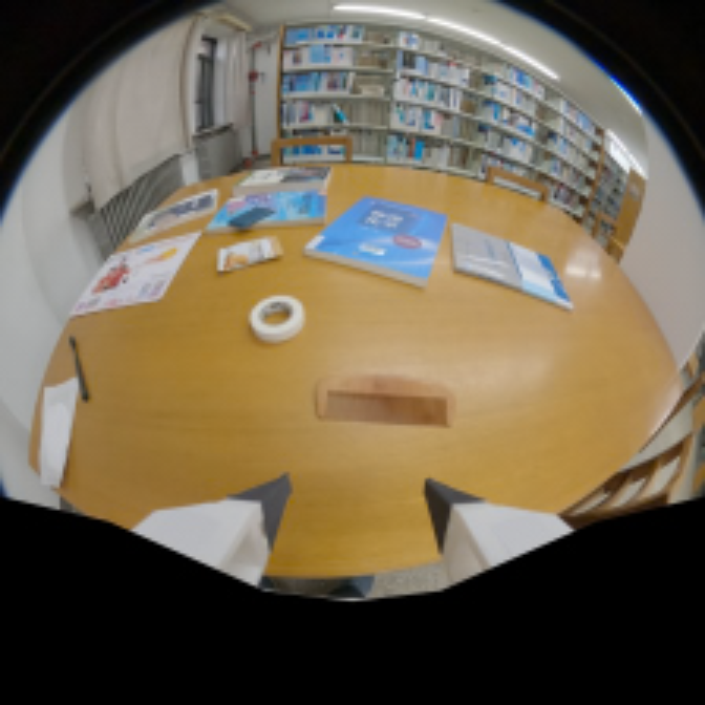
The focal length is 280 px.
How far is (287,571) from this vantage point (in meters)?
0.166

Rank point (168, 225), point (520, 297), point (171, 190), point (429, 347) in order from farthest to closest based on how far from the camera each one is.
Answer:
point (171, 190)
point (168, 225)
point (520, 297)
point (429, 347)

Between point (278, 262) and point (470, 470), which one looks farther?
point (278, 262)

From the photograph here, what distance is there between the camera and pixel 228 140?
2.454 m

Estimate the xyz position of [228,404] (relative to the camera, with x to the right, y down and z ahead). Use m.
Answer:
(-0.128, 0.051, 0.259)

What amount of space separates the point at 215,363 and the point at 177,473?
0.133m

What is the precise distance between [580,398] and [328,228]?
501mm

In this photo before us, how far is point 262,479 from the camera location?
21.6 centimetres

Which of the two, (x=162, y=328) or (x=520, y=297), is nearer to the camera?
(x=162, y=328)

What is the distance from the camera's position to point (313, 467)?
0.227m

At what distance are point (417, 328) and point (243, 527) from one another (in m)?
0.300

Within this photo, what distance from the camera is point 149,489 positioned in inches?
7.49

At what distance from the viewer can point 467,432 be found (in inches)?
9.91

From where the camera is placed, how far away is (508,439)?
0.810 feet

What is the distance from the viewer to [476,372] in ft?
0.974

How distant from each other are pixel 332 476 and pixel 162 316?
32.8 cm

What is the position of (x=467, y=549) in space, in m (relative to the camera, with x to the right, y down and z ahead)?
(0.037, 0.064, 0.067)

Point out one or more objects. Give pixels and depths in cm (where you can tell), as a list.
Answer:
- round wooden table [520,394]: 28.0 cm
- white tape roll [278,319]: 33.3 cm
- black pen [77,369]
- wooden comb [382,404]: 26.9 cm
- small card [250,253]: 41.6 cm
